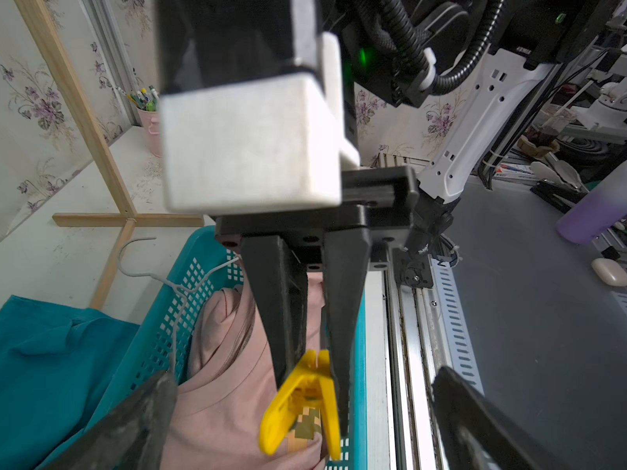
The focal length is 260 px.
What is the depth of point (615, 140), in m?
0.97
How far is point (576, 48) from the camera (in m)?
0.27
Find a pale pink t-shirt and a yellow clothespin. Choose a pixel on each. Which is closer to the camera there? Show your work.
Pale pink t-shirt: at (227, 394), depth ≈ 29.9 cm
Yellow clothespin: at (308, 389), depth ≈ 11.1 cm
Depths: 11.1 < 29.9
Closer to the camera: yellow clothespin
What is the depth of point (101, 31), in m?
0.63
